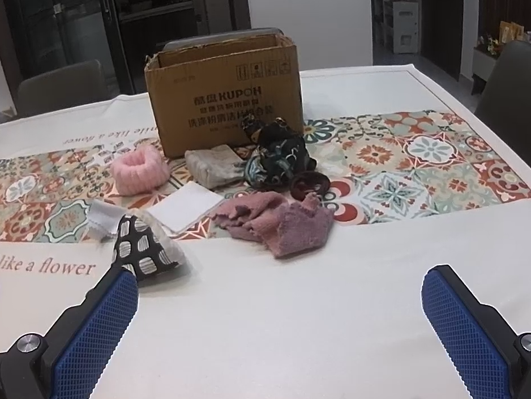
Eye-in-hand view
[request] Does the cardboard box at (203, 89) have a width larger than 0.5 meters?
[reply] No
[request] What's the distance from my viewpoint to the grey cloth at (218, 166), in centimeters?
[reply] ~49.0 centimeters
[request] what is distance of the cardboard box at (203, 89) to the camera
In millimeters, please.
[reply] ~501 millimeters
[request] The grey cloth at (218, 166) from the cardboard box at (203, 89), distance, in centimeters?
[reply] ~11.8 centimeters
